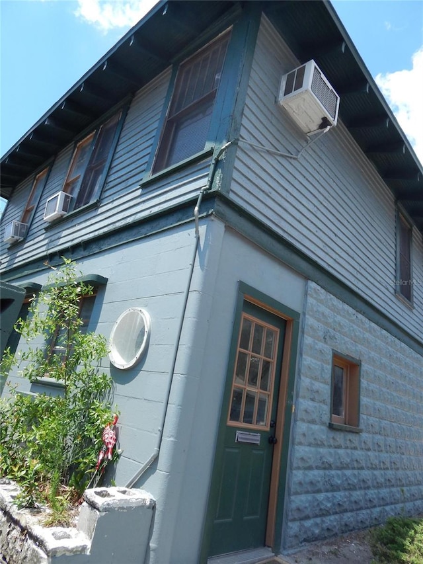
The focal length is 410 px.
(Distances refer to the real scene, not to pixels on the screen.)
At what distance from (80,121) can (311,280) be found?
5.59 metres

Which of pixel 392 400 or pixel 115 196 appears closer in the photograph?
pixel 115 196

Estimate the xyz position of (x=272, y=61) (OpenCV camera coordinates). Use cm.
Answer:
(80, -289, 532)

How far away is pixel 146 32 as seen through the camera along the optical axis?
230 inches

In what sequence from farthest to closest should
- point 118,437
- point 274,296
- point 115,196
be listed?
point 115,196 > point 274,296 > point 118,437

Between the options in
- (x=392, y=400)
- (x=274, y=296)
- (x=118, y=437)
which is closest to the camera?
(x=118, y=437)

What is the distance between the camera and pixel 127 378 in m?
4.00

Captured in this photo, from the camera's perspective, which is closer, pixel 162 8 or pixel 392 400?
pixel 162 8

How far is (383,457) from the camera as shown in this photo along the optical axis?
20.9ft

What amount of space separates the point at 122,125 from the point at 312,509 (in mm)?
6200

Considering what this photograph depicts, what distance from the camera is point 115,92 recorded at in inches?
281

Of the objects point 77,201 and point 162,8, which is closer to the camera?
point 162,8

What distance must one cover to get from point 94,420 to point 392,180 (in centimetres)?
722

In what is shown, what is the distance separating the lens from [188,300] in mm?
3713

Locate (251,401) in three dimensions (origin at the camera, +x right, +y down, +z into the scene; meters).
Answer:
(0.42, 1.26, 4.27)

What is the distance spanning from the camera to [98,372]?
4.44 meters

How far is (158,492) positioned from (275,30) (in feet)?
18.3

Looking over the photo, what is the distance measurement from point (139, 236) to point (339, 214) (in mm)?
3356

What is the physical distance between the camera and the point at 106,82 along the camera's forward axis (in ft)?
22.7

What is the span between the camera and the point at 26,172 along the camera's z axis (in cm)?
1005

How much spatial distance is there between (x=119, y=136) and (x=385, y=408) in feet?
20.6

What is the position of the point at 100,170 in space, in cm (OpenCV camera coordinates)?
(-190, -192, 698)

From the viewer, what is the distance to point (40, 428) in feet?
12.4
